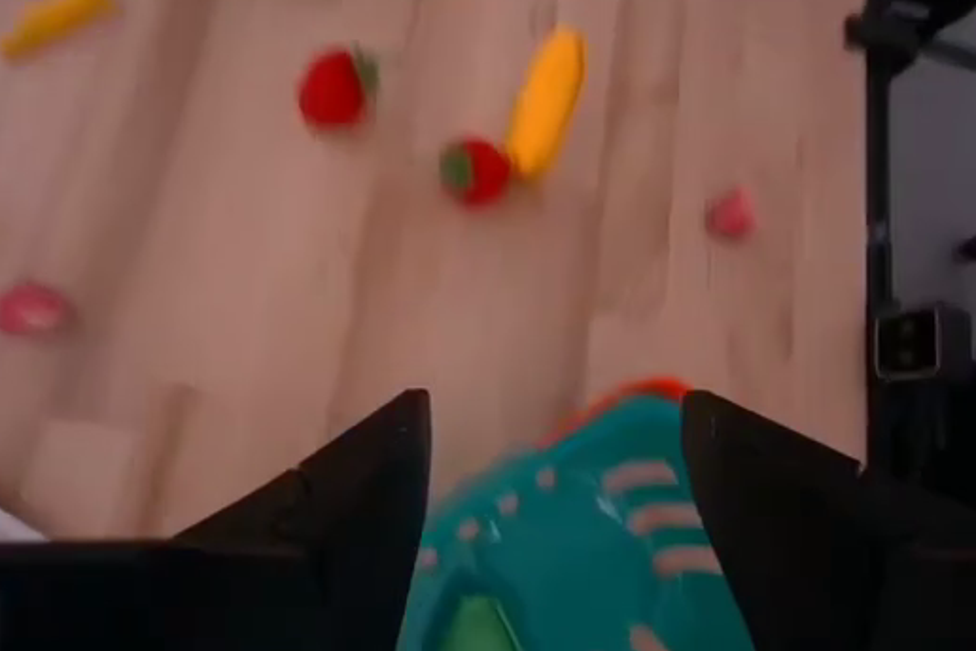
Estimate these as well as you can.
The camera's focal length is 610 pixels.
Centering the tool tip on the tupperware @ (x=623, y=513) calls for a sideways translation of 58mm to the right.
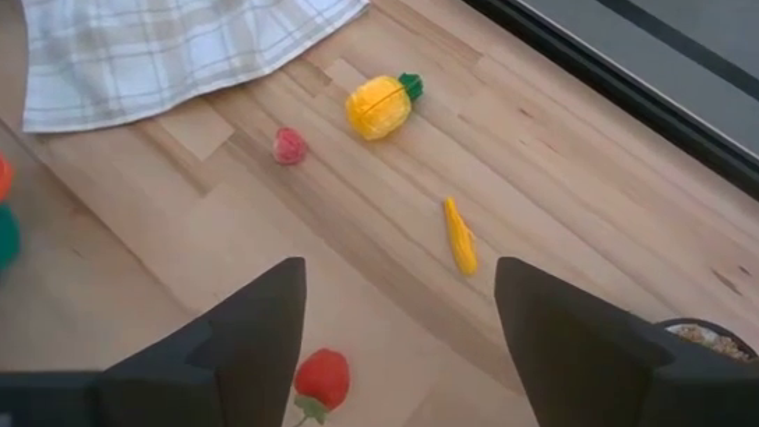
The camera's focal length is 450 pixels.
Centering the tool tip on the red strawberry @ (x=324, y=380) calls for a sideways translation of 39mm to the left.
